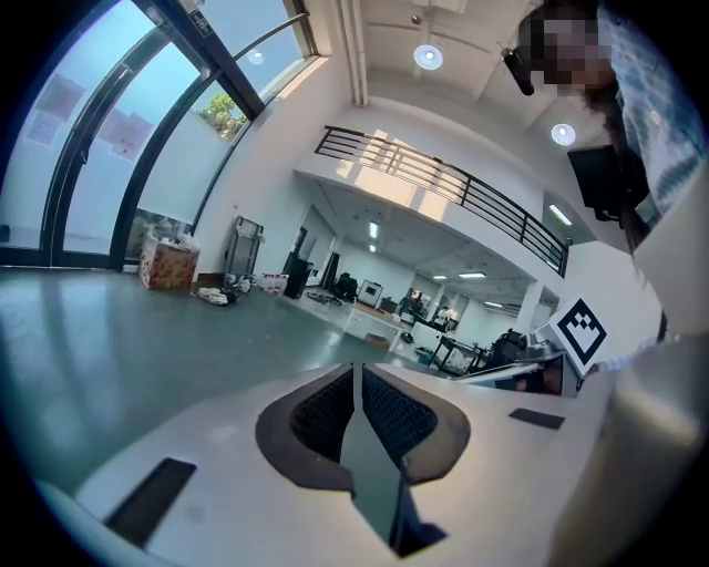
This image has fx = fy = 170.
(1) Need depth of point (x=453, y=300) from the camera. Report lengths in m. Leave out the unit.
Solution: 6.075
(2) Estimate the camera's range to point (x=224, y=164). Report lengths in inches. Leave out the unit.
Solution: 63.5
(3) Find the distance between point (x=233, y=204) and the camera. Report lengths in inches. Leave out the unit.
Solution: 75.1
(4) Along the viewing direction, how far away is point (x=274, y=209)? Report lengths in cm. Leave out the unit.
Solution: 275.6
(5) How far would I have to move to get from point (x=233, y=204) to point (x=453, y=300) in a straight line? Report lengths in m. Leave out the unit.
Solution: 7.139
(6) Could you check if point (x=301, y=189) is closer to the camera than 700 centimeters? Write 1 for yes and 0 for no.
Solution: 1
